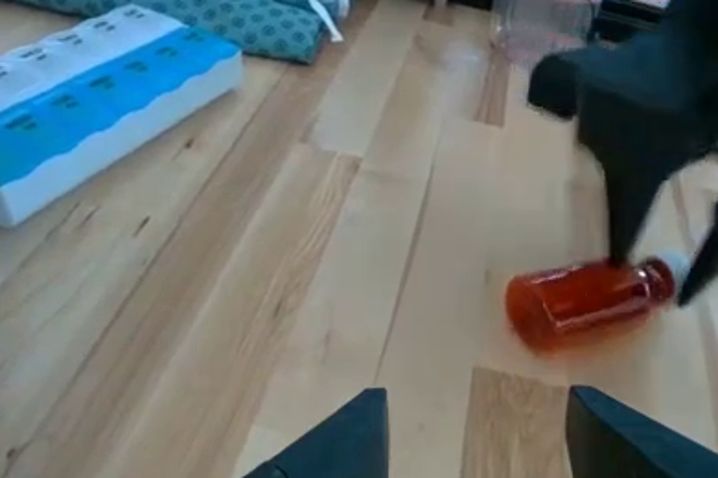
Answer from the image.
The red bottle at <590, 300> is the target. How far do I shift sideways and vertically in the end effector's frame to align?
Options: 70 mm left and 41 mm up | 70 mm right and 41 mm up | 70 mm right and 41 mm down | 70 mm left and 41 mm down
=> 70 mm right and 41 mm down
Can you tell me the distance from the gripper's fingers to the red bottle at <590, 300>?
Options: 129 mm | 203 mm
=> 203 mm
